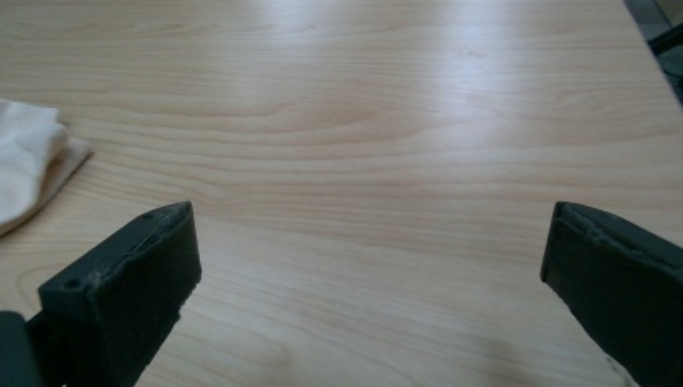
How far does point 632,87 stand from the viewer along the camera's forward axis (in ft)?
0.601

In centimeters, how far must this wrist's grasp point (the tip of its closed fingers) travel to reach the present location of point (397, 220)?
3.7

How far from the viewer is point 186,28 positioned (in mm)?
292

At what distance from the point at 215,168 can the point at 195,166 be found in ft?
0.036

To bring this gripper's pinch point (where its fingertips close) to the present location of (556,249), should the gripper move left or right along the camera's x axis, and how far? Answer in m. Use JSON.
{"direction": "right", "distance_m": 0.042}

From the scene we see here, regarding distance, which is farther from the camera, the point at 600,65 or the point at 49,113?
the point at 49,113

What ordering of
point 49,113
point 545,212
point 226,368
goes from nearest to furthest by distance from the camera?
point 226,368
point 545,212
point 49,113

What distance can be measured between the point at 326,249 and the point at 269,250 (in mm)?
23

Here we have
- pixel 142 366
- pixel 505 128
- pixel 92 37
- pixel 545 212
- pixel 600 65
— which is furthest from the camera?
pixel 92 37

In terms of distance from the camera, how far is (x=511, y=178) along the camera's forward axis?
0.505 feet

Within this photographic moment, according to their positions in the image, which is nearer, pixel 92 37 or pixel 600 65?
pixel 600 65

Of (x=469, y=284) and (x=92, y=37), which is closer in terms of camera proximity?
(x=469, y=284)

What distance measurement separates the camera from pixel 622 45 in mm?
208

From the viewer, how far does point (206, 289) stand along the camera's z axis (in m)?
0.135

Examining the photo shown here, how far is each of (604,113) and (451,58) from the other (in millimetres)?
89

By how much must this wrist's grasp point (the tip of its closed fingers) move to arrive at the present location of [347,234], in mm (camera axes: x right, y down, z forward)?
(-6, 10, 32)

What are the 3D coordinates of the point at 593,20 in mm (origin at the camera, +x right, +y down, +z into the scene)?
(168, -115, 231)

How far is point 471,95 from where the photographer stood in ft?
0.634

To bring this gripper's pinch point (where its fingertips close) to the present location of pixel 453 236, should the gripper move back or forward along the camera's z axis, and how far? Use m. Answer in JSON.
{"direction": "forward", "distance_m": 0.026}

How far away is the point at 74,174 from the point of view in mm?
187

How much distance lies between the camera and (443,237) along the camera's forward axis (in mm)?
138

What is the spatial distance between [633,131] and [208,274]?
0.662 ft

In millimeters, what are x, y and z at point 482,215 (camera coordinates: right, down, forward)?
(58, 9, 143)

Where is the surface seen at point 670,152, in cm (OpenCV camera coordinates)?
(14.5, -1.8, 15.3)

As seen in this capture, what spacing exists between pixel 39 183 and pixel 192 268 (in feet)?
0.498

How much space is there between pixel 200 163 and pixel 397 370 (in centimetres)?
13.6

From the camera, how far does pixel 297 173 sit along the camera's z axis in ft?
0.557
